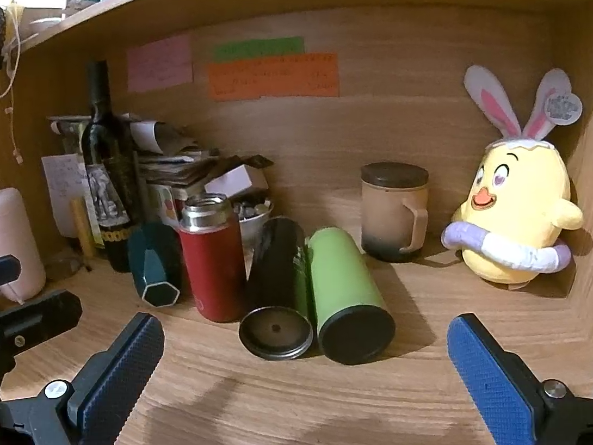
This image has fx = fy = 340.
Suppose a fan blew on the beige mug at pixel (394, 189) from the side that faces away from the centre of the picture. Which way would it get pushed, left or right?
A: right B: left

B

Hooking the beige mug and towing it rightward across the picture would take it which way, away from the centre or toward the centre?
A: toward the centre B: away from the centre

B

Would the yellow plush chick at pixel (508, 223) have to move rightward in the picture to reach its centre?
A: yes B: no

B

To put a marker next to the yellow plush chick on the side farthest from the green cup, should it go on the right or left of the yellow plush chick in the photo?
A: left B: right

B

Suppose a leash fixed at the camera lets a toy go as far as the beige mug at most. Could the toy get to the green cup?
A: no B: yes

B

